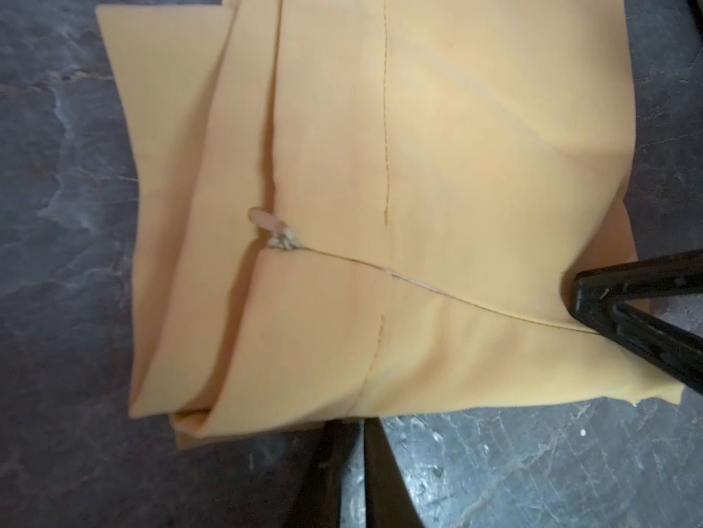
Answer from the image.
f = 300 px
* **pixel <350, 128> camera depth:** 4.0 inches.
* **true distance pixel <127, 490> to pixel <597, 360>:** 6.5 inches.
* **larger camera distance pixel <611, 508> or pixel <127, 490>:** Pixel <611, 508>.
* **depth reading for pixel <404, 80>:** 4.5 inches.
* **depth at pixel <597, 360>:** 4.6 inches.
